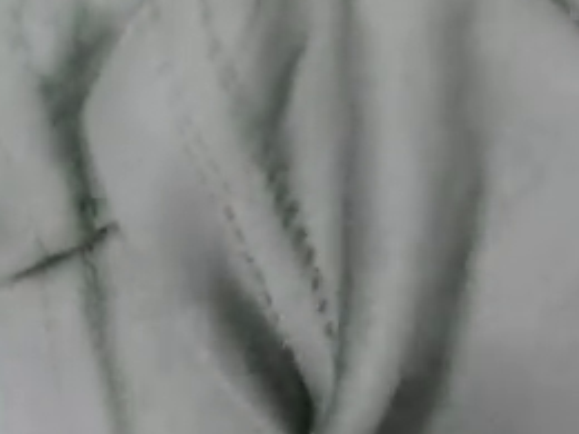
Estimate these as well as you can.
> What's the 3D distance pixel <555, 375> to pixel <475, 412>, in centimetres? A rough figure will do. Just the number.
1
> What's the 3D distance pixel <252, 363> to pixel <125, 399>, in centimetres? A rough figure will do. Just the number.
2
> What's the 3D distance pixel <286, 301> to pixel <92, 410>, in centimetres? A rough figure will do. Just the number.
3
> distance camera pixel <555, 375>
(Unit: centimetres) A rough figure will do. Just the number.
12
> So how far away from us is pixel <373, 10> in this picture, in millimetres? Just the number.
105
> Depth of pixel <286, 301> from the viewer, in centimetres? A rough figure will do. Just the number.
12
